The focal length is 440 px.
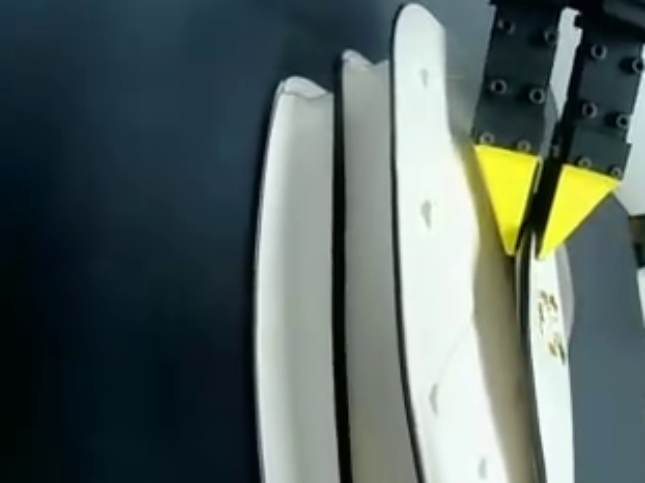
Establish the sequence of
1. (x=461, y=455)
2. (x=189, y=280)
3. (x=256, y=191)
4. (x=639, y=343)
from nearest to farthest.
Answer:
(x=461, y=455) < (x=189, y=280) < (x=256, y=191) < (x=639, y=343)

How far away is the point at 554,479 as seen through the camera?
12.2 centimetres

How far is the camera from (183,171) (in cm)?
13.4

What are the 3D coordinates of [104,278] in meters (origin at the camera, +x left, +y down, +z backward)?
(0.060, 0.007, -0.110)

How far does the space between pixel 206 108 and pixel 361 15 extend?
0.12 m

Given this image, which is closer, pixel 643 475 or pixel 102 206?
pixel 102 206

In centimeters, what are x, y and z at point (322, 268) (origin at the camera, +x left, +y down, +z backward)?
(0.0, 0.9, -14.4)

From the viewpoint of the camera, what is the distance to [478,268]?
0.13m

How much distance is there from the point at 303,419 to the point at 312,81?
13.4 cm

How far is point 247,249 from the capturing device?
0.14m

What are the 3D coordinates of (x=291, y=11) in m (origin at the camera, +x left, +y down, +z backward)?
(0.020, -0.107, -0.185)

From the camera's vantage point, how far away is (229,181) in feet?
0.47

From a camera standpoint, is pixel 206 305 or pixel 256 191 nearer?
pixel 206 305

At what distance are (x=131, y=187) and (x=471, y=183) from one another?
4.25 inches

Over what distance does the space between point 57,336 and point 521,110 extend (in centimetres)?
15.0

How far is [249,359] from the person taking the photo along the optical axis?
0.429 feet

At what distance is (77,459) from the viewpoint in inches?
3.52

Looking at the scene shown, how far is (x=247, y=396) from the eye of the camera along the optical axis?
126 mm

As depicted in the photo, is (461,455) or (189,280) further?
(189,280)

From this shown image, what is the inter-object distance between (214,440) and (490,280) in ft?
0.33

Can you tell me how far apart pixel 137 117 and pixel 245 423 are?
0.10 meters

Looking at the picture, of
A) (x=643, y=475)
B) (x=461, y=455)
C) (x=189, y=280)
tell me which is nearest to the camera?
(x=461, y=455)

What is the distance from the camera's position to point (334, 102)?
0.17 m
